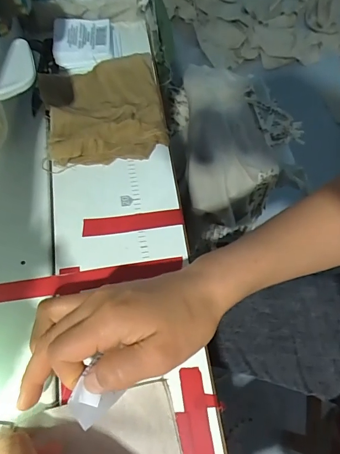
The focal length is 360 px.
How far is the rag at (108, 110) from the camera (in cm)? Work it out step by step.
Edges: (50, 114), (164, 114)
True span ≈ 11.9 cm
Span in the image = 164 - 50 = 114 px
Distance from the camera = focal length · true span / span in the image = 360 · 11.9 / 114 = 37.6 cm
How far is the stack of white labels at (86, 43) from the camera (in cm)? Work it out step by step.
Edges: (52, 46), (112, 46)
True span ≈ 6.8 cm
Span in the image = 112 - 52 = 60 px
Distance from the camera = focal length · true span / span in the image = 360 · 6.8 / 60 = 40.8 cm
